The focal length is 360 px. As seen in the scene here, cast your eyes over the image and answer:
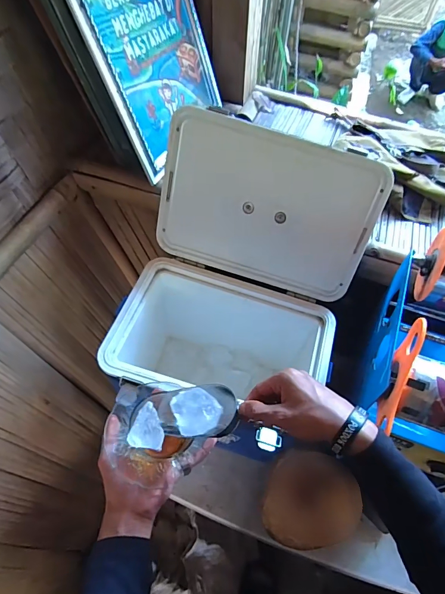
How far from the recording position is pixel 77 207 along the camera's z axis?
2.616 feet

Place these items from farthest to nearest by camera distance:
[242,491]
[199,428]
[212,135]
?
[242,491] > [212,135] > [199,428]

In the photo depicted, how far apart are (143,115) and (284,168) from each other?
28.3 centimetres

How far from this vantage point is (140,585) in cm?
37.9

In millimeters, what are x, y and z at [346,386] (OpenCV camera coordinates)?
(278, 201, 773)

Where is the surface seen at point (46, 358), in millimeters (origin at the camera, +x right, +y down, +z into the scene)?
(-368, 132, 773)

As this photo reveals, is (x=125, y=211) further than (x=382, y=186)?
Yes

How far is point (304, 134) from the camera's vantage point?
2.974ft

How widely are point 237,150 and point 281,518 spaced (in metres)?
0.660

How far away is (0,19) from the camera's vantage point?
0.625 meters

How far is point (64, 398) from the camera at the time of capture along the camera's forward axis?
0.817m

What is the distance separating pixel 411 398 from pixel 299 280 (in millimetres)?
313

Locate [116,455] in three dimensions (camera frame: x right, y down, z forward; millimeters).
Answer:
(-134, 203, 450)

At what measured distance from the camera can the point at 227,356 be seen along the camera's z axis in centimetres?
83.3

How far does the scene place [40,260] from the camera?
0.742m

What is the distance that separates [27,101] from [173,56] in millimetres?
288

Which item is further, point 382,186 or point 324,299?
point 324,299

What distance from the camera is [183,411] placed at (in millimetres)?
414

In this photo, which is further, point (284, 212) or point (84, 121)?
point (84, 121)

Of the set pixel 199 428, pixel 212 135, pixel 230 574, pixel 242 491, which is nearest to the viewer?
pixel 199 428

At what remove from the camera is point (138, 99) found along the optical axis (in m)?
0.676

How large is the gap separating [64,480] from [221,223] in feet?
2.303

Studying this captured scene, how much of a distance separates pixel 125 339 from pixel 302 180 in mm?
397
